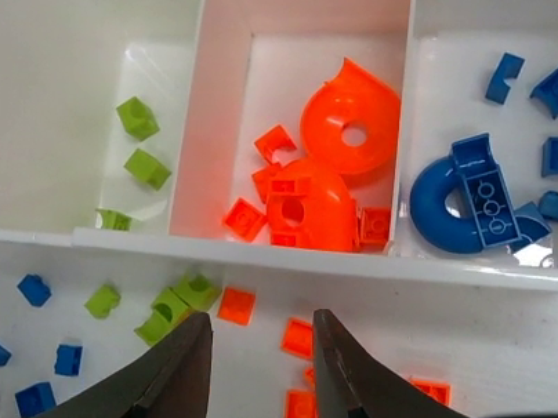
### Suppose the robot picks up the green lego at <137, 117>, then the small orange lego at <236, 306>. Which way does its hand move between the picks, left or right?
right

### From the camera's view, would pushing the green lego at <137, 117> on its right side make it slide toward the small orange lego at <236, 306>?
no

